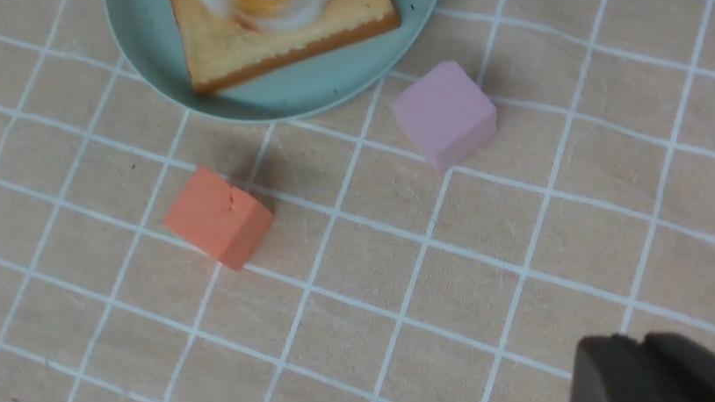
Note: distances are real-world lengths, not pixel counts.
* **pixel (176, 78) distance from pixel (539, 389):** 245 millimeters.
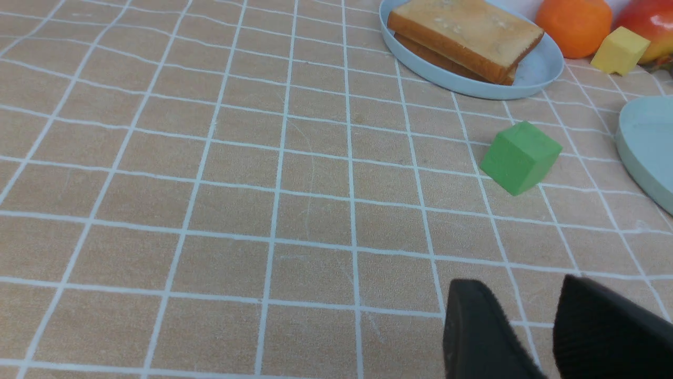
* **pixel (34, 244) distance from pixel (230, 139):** 135 millimeters.
